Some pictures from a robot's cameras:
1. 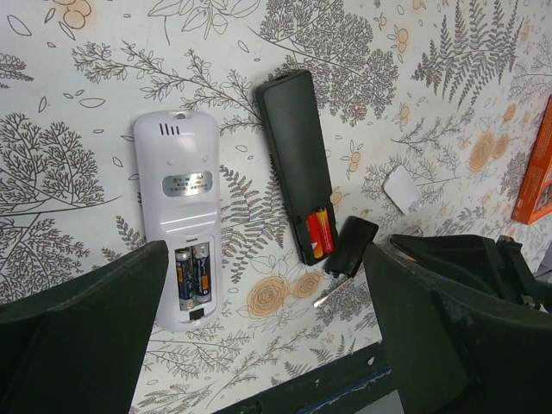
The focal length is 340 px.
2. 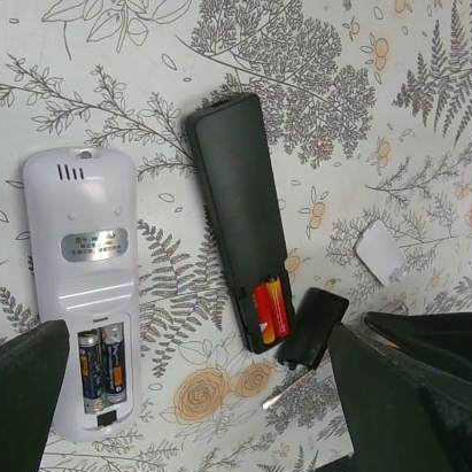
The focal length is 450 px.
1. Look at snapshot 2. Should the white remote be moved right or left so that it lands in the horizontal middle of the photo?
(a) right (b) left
(a) right
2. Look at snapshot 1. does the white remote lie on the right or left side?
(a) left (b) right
(a) left
